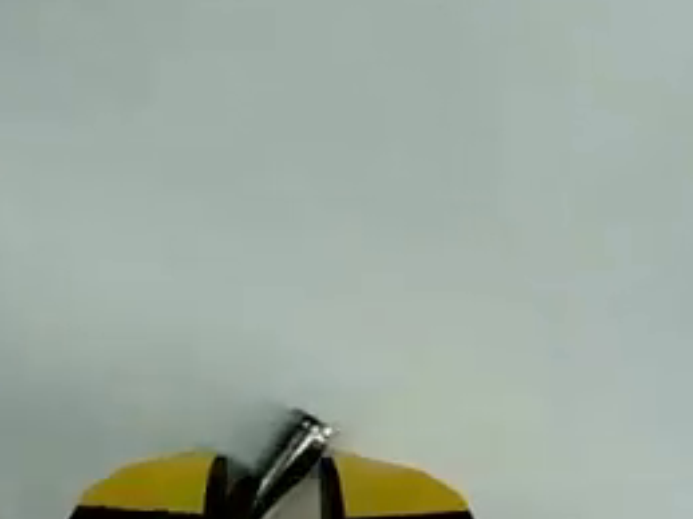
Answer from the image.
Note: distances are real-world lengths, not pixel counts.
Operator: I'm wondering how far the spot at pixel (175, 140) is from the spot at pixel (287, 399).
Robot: 80 millimetres.
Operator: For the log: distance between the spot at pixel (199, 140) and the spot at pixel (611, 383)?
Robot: 134 millimetres.
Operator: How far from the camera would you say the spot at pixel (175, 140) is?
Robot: 155 millimetres.
